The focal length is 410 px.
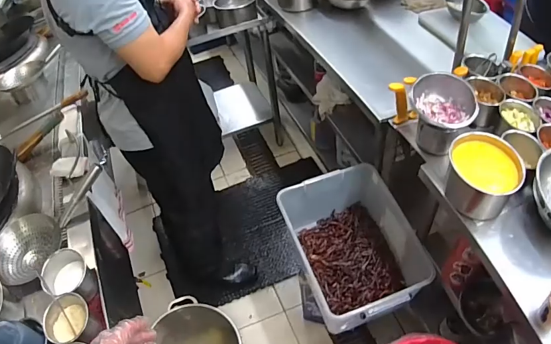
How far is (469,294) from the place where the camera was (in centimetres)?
97.4

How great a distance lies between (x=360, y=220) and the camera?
1367 millimetres

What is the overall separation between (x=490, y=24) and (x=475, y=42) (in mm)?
177

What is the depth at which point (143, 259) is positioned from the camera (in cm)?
176.8

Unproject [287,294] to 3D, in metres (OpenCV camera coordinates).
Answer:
(0.049, 0.505, 1.634)

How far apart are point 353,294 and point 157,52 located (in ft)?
2.892

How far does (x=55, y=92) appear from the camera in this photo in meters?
1.704

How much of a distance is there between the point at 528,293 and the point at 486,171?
270 mm

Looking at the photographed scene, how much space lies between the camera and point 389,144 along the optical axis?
1.133 m

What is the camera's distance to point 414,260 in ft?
3.744

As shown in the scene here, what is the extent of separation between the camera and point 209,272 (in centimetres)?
148.3

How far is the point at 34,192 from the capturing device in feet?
3.751

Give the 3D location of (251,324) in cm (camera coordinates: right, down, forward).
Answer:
(-10.0, 61.8, 157.4)

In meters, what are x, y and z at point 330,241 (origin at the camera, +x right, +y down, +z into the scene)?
(0.180, 0.227, 1.319)

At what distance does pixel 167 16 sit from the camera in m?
1.046
